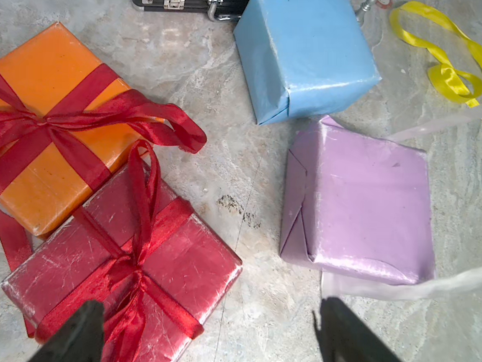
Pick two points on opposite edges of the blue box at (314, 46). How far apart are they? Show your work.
Physical size: about 15.0 cm
Edge pixels: (242, 65), (363, 34)
Apparent size = sqrt((363 - 242)^2 + (65 - 34)^2) = 125 px
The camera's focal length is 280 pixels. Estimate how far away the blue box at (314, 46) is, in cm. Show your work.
Depth = focal length * physical size / apparent size = 280 * 15.0 / 125 = 33.6 cm
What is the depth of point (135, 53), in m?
0.36
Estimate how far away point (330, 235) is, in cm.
26.0
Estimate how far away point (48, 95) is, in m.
0.24
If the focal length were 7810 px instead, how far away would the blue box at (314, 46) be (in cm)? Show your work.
Depth = focal length * physical size / apparent size = 7810 * 15.0 / 125 = 937.2 cm
